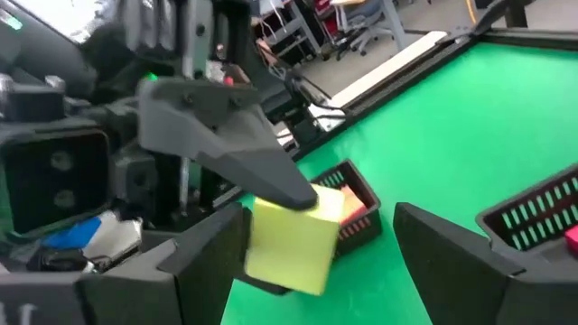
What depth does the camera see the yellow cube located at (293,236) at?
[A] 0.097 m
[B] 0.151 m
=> [A]
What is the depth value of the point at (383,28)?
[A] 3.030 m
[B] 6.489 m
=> [A]
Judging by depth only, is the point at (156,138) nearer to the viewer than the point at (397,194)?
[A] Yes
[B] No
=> [A]
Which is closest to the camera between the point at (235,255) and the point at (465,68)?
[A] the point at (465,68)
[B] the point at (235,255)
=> [B]
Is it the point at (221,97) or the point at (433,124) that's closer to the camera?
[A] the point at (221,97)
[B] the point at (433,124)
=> [A]
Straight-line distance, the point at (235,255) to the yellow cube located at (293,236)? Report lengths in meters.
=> 0.020 m.
